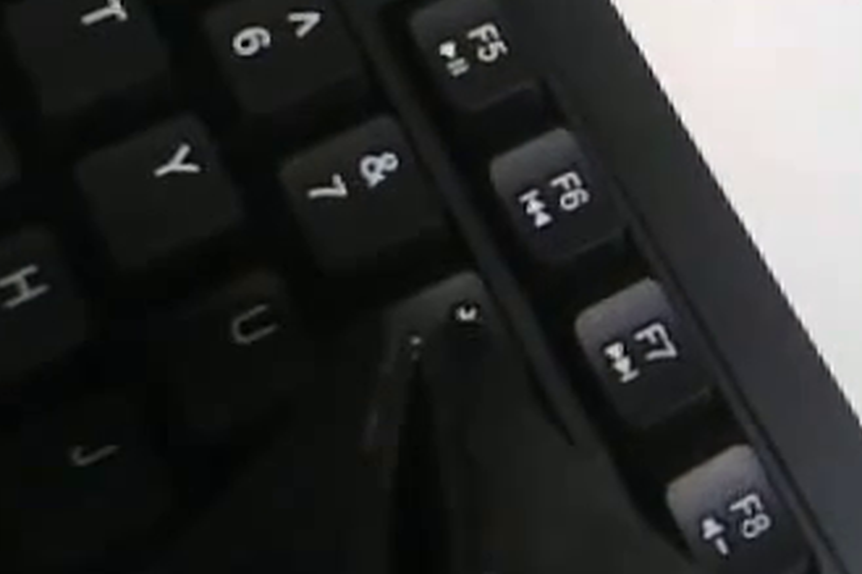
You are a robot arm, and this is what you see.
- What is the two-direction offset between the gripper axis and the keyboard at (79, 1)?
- About 35 millimeters to the left and 37 millimeters up.
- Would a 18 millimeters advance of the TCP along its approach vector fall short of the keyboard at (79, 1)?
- yep
